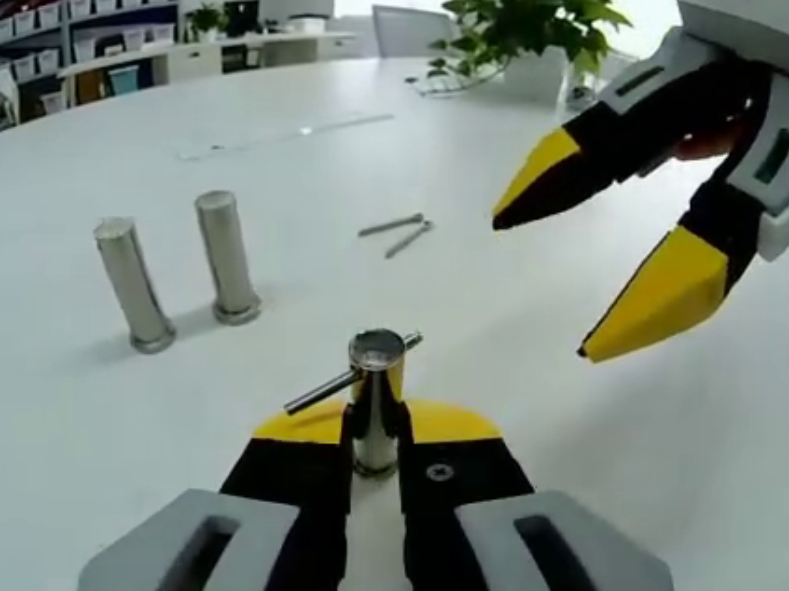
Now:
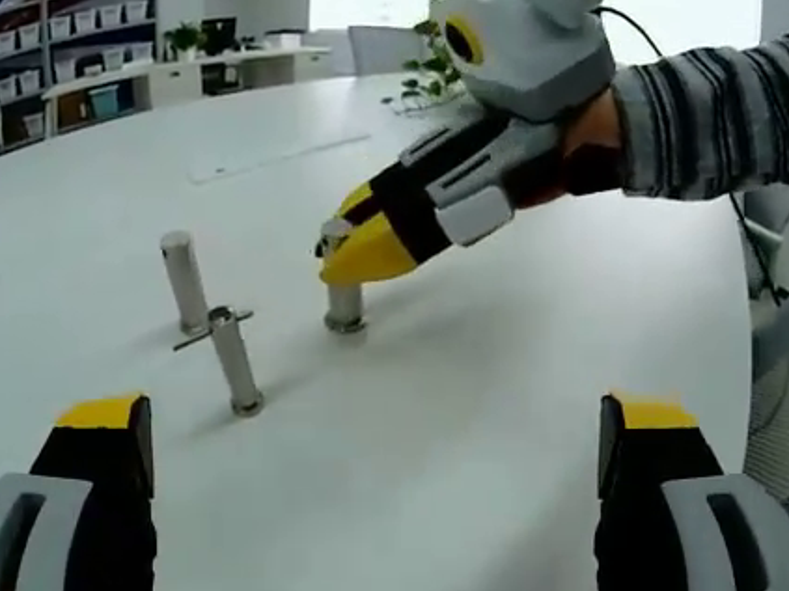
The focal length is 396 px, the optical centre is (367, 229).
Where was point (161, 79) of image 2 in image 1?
[180, 59]
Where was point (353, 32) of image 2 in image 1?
[377, 13]
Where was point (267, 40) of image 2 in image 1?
[291, 24]
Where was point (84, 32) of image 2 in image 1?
[105, 12]
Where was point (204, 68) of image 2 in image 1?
[224, 49]
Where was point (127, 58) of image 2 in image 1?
[148, 39]
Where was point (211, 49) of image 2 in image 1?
[233, 31]
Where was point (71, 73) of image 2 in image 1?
[91, 53]
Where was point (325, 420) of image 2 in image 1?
hidden
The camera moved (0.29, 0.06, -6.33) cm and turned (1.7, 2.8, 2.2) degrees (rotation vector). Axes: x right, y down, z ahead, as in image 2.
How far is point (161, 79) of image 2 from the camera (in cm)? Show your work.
In image 1: (180, 59)
Lens distortion: too large to triangulate
Depth by eye ≈ 234.5 cm
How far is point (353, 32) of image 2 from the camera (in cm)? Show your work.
In image 1: (377, 13)
Lens distortion: too large to triangulate
Depth by eye ≈ 135.2 cm
